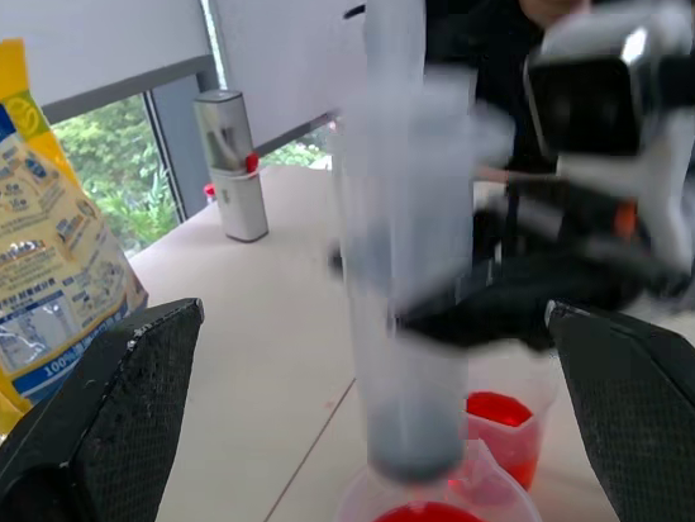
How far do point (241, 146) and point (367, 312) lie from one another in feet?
1.655

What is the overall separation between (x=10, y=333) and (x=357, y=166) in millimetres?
313

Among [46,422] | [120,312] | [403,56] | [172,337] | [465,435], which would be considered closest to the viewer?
[46,422]

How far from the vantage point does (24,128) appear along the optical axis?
436mm

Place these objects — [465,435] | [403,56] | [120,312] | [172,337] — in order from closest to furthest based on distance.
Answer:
[172,337]
[403,56]
[465,435]
[120,312]

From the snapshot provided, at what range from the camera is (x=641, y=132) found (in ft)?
0.552

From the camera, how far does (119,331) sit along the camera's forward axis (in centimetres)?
7.6

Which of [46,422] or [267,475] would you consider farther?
[267,475]

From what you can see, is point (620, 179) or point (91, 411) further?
point (620, 179)

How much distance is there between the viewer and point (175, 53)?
95.0 centimetres

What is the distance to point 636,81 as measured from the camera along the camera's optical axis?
16.1cm

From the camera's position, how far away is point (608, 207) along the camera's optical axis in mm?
181

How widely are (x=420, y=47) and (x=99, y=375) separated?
4.64 inches

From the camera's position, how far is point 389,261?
0.472 ft

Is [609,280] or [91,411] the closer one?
[91,411]

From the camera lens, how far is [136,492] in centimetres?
6.8

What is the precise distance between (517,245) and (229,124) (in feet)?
1.600

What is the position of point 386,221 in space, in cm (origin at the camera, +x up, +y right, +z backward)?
(1.1, 1.1, -14.0)

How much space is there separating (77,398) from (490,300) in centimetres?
11.1

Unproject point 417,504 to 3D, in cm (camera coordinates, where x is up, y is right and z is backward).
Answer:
(-13.5, 3.8, -27.2)

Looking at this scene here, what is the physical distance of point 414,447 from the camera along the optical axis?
0.573 feet

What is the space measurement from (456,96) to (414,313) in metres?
0.060

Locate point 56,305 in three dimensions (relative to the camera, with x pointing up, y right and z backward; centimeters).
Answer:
(-3.3, -21.3, -35.4)
